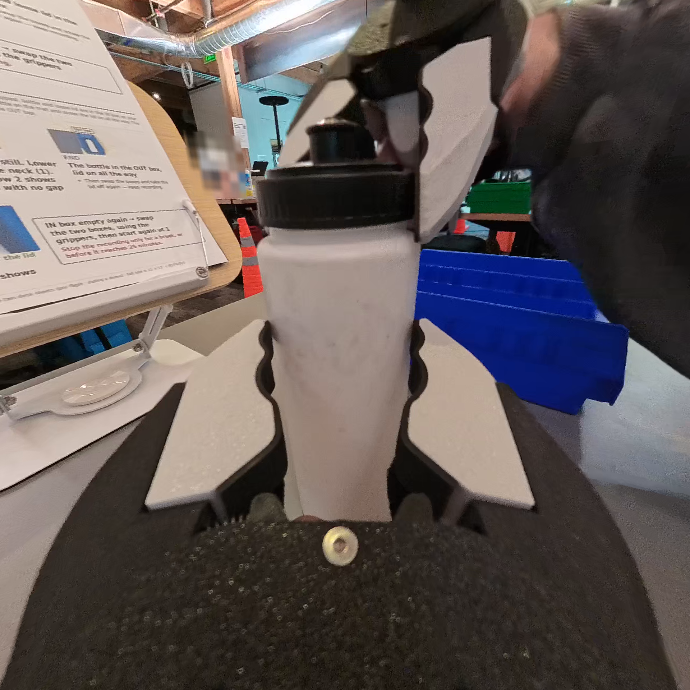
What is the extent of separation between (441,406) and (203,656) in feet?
0.221

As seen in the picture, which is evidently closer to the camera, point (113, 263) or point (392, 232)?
point (392, 232)

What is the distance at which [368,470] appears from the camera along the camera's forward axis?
0.141 meters

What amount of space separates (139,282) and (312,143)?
0.232 meters

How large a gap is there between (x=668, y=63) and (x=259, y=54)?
621.9cm

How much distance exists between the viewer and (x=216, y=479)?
0.063 m

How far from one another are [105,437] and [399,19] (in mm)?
384

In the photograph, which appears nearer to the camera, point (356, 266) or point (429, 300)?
point (356, 266)

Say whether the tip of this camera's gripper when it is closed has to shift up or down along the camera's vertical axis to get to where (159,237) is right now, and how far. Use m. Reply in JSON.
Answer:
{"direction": "up", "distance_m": 0.097}

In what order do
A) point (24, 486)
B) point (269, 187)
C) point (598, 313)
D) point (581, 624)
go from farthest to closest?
1. point (598, 313)
2. point (24, 486)
3. point (269, 187)
4. point (581, 624)

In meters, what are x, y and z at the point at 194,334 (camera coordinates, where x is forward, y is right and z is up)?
(0.468, -0.244, 0.018)

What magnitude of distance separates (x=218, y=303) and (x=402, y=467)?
2.680 metres

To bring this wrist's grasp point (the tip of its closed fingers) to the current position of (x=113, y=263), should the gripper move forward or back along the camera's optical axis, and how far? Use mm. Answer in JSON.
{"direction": "forward", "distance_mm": 110}

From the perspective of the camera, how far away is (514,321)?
0.863 feet

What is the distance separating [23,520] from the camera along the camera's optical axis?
20.9cm

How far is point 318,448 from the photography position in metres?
0.136

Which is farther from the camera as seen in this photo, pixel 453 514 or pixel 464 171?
pixel 464 171

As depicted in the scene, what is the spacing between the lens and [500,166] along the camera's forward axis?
19.3 centimetres

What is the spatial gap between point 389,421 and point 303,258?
82mm

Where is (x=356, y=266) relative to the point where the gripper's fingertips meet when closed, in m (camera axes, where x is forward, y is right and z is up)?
(-0.044, 0.005, 0.017)

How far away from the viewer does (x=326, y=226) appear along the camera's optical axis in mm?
95

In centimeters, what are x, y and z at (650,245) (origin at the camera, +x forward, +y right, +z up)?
(14.4, 15.2, 4.9)

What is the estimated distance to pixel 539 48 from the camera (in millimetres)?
155

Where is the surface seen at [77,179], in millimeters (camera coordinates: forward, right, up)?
(251, -232, 143)

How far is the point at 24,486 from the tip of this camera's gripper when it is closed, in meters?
0.301

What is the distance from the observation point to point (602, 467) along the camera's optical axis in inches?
9.04

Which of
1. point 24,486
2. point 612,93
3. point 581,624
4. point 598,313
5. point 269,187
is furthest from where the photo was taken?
point 598,313
